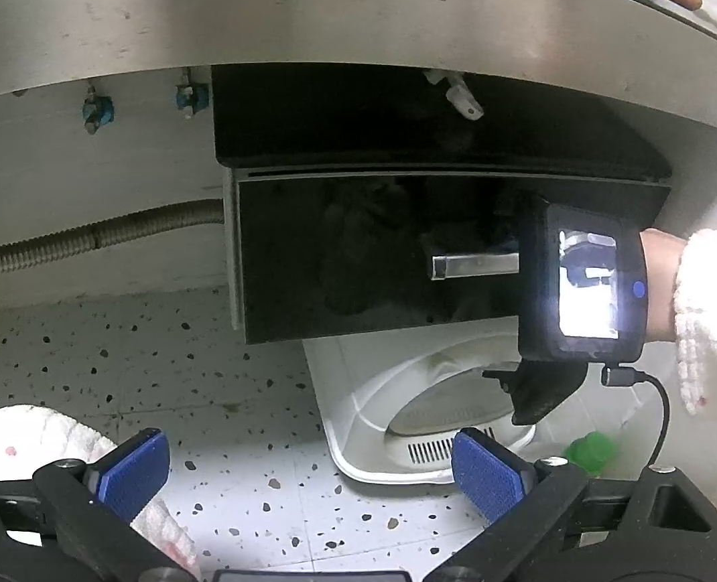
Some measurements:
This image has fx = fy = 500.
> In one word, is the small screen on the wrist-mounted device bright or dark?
Bright
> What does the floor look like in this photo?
The floor is pale with scattered dark speckles.
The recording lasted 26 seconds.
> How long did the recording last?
The recording lasted 26 seconds.
> what is distance of the glossy black drawer at pixel column 380, row 260 to the camera
0.439 meters
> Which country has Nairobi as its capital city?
Kenya
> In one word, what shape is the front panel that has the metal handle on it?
Rectangular
